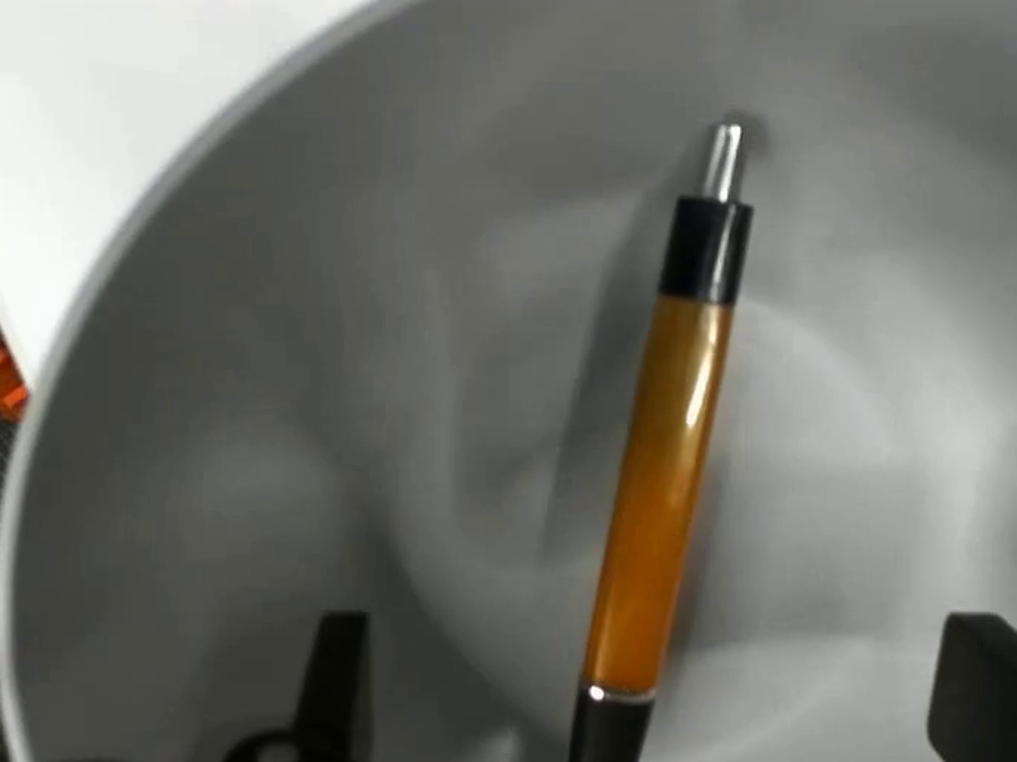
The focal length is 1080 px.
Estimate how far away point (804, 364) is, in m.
0.178
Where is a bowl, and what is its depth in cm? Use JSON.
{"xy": [203, 442], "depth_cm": 14.5}
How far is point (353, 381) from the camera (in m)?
0.164
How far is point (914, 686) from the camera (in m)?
0.189
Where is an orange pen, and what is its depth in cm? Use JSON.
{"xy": [660, 486], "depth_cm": 16.7}
